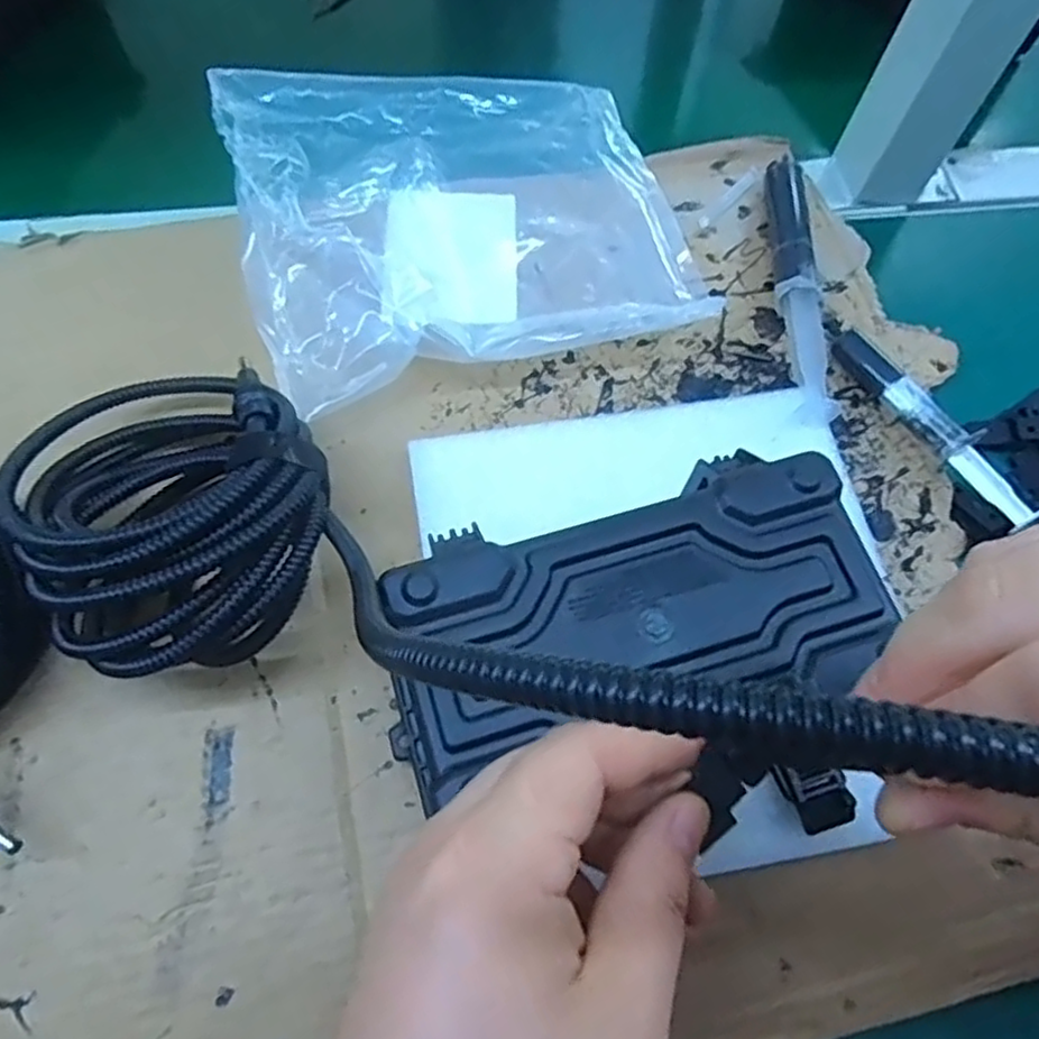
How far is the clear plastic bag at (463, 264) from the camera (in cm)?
40.1
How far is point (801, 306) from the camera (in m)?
0.382
